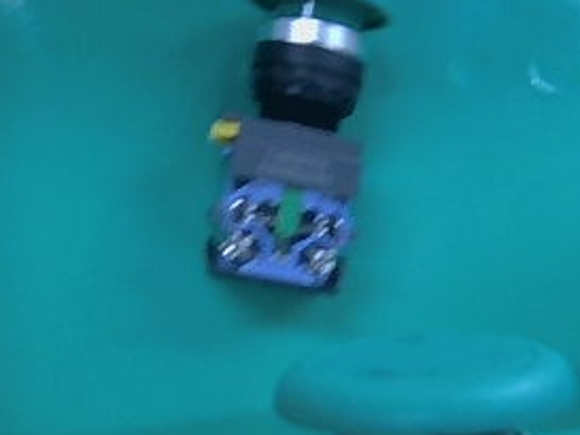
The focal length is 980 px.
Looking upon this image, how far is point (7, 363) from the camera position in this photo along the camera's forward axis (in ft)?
0.846

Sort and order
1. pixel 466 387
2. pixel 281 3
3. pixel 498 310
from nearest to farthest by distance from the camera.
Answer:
1. pixel 466 387
2. pixel 281 3
3. pixel 498 310

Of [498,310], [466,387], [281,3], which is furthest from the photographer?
[498,310]

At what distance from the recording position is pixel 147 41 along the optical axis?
27.3 cm

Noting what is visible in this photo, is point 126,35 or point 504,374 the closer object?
point 504,374

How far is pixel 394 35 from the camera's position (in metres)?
0.283

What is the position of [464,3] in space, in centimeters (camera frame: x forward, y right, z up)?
(28.7, 5.0, 6.2)

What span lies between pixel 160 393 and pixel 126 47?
0.093 metres

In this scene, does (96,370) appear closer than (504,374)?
No

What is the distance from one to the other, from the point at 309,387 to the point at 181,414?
0.135m

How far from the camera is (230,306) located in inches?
10.57

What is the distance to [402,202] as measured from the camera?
0.914 ft

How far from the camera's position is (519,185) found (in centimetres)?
28.4

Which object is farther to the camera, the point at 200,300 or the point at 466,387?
the point at 200,300

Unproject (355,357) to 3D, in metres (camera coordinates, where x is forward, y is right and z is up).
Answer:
(0.143, 0.010, -0.021)

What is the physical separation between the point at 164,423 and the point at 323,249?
6.5 centimetres

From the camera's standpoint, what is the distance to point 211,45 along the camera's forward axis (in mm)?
276

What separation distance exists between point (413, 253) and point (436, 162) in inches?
1.07

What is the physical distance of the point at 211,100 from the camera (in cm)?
27.4

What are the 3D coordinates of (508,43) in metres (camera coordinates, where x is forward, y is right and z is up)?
(0.288, 0.064, 0.051)

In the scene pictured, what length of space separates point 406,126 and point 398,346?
14.3 cm

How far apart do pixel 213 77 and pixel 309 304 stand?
67mm

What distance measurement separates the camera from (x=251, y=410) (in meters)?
0.266
